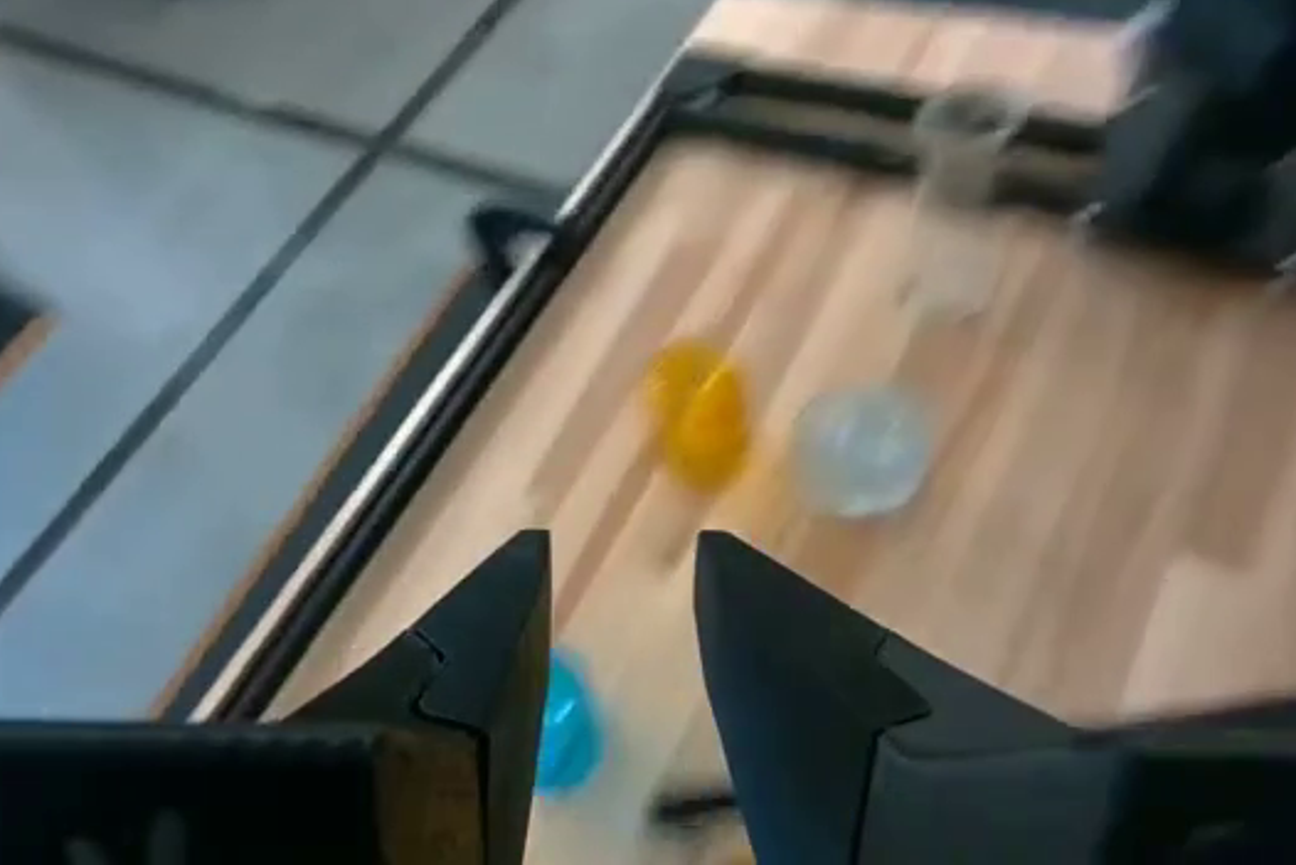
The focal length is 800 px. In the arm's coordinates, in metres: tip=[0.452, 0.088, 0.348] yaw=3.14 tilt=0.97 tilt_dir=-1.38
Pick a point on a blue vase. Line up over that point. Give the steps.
Blue vase: pixel (572, 740)
Spot straight below the gripper: (773, 852)
Gap right in the picture ~ -0.080 m
Gap up in the picture ~ 0.041 m
Picture right, in the arm's axes = (cos(yaw), sin(yaw)) = (cos(3.14), sin(3.14)) = (-1.000, 0.002)
Picture up, in the arm's axes = (-sin(yaw), cos(yaw)) = (-0.002, -1.000)
Move = gap right * picture right + gap up * picture up = -0.080 * (-1.000, 0.002) + 0.041 * (-0.002, -1.000) = (0.080, -0.041) m
Goal = tip + move = (0.452, 0.088) + (0.080, -0.041) = (0.532, 0.047) m
Length of the move = sqrt(0.080**2 + (-0.041)**2) = 0.090 m
Lined up before moving (within 0.02 m)? 0.090 >= 0.02, so no
